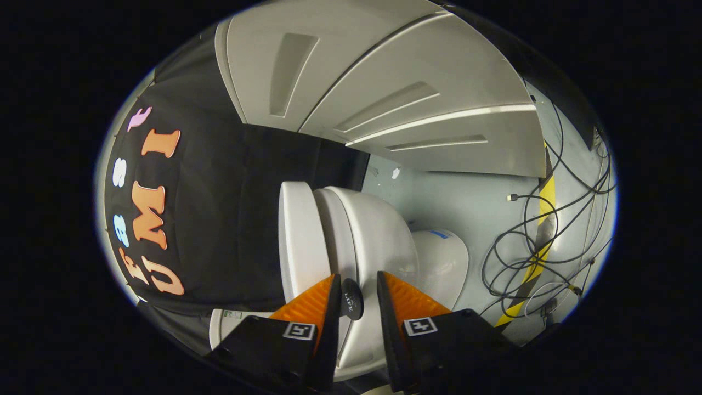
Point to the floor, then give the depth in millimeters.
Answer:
(471, 203), 422 millimeters

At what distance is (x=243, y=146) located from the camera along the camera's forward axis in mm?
747

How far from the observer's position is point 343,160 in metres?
1.076

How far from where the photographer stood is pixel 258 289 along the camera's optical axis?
958mm

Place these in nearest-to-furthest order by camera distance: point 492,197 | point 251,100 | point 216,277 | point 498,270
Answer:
point 251,100
point 498,270
point 492,197
point 216,277

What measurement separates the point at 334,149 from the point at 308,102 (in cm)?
84.7

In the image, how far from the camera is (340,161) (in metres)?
1.069

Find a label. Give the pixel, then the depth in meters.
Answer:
(232, 313), 0.797 meters

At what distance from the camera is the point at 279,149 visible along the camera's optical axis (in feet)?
2.814

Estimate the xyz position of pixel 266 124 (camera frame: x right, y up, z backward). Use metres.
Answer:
(-0.195, 0.200, -0.317)

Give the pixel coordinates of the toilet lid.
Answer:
(299,236)

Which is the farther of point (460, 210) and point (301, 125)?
point (460, 210)

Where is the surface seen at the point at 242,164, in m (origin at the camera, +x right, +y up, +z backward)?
(-0.584, 0.238, -0.770)

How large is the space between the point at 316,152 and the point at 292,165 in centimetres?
16.4

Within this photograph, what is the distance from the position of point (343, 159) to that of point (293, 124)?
2.519ft

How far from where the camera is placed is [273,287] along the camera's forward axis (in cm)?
101.7

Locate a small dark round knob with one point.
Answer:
(351, 299)

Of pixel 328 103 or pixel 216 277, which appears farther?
pixel 216 277

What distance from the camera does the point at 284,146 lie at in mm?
864

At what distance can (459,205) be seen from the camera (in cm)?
45.9

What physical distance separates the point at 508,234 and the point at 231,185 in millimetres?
1109
